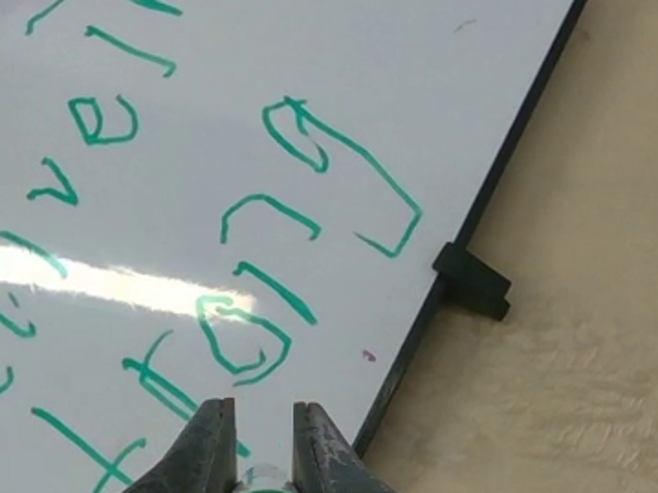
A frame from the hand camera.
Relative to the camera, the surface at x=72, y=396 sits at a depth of 0.31 m.
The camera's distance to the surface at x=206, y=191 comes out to 0.33 m.
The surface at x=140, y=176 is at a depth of 0.33 m.
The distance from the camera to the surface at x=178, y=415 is 0.31 m.
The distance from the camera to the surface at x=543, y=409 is 0.32 m.
